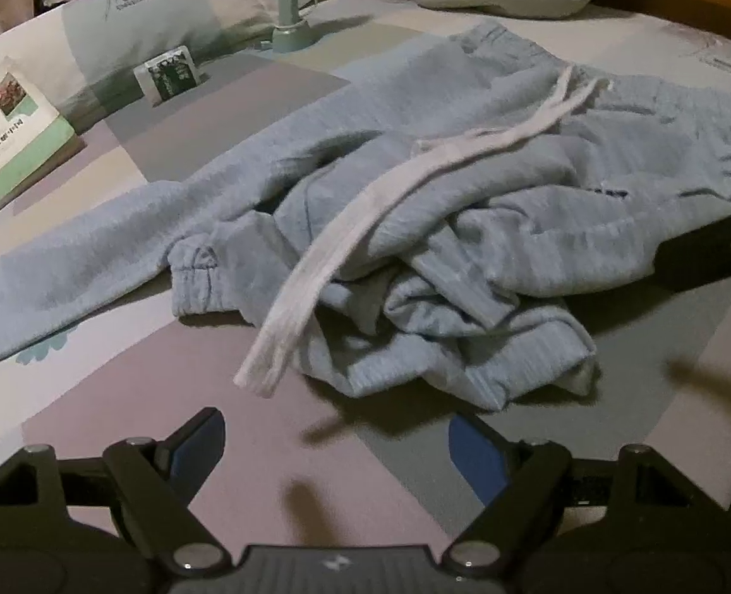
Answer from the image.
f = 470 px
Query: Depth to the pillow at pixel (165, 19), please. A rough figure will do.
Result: Somewhere near 62 centimeters.
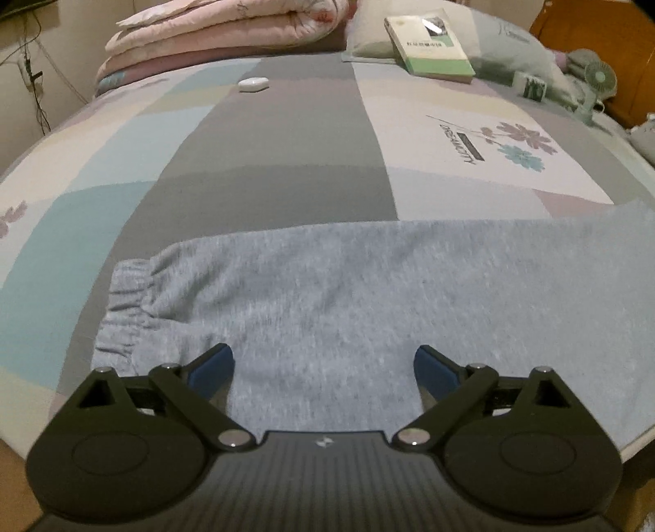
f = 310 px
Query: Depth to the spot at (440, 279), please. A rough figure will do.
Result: Somewhere near 18 centimeters.
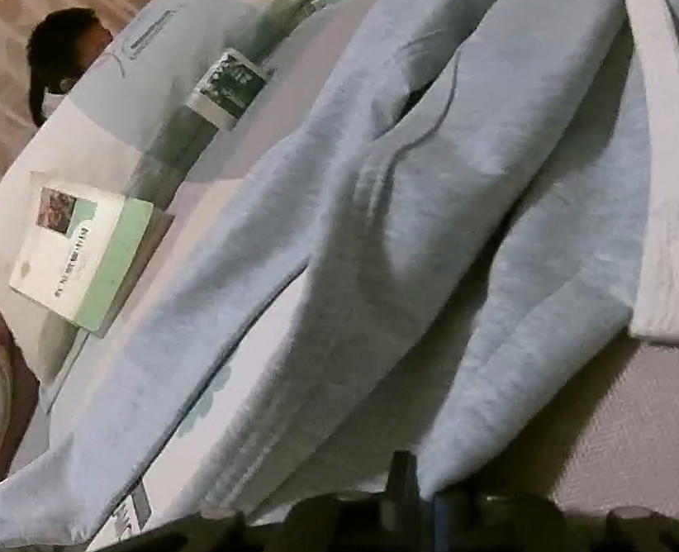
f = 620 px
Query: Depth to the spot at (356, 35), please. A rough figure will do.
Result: Somewhere near 37 centimeters.
